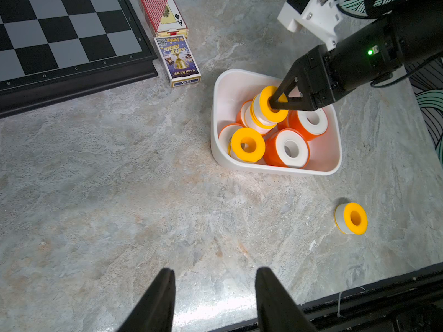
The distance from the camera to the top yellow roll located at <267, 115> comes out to 323 millimeters.
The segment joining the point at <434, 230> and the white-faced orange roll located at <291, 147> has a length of 442 millimeters.
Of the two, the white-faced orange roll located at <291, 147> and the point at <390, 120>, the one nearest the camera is the white-faced orange roll located at <291, 147>.
